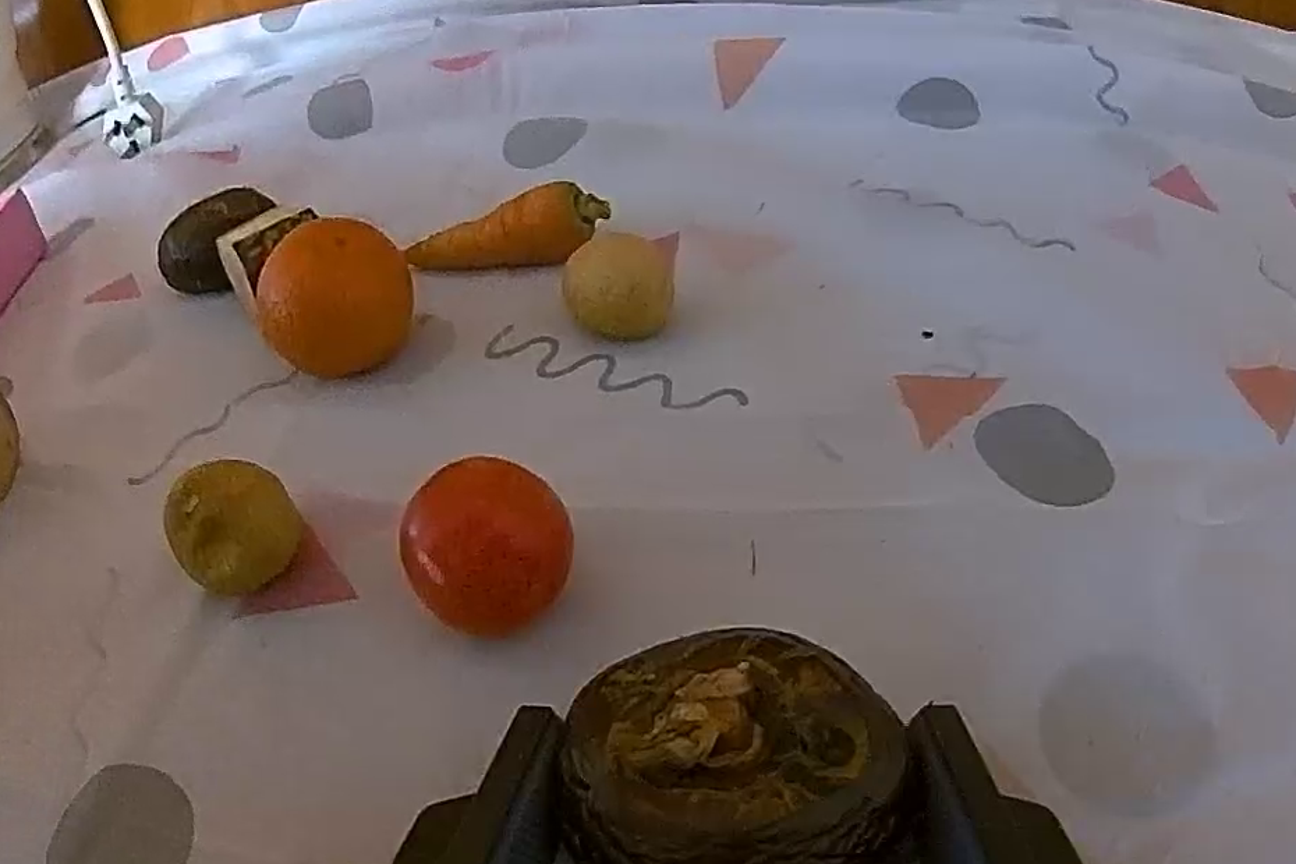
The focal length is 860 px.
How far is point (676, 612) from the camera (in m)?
0.14
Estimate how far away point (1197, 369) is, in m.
0.18
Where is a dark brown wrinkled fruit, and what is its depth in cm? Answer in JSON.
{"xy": [733, 781], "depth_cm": 9.6}
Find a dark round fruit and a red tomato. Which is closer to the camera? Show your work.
Dark round fruit: pixel (191, 265), depth ≈ 21.3 cm
Red tomato: pixel (485, 541), depth ≈ 12.8 cm
Compare the depths: 12.8 < 21.3
Answer: red tomato
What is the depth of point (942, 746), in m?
0.10
